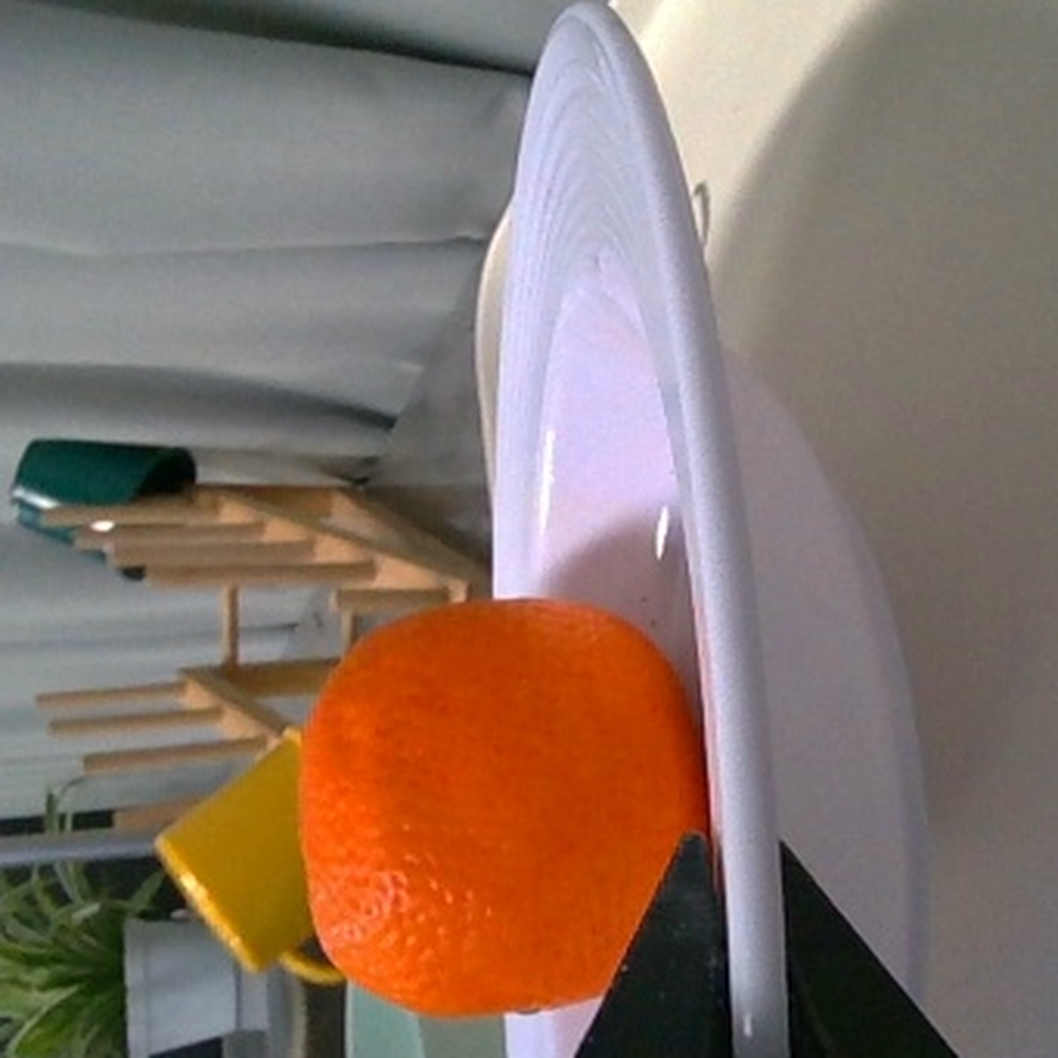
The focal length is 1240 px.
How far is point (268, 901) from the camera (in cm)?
44.6
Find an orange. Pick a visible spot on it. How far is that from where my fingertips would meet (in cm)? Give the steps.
Where the fingertips would meet: at (691, 869), depth ≈ 10.0 cm
Orange: at (501, 802), depth ≈ 15.5 cm
Forward = object depth − fingertip depth = 15.5 − 10.0 = 5.5 cm
Right of the fingertips ≈ -2.0 cm
Down from the fingertips ≈ 0.4 cm
Distance = √(forward² + right² + down²) = √(5.5² + (-2.0)² + 0.4²) = 5.9 cm
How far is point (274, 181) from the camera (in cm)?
37.7
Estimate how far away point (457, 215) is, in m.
0.42
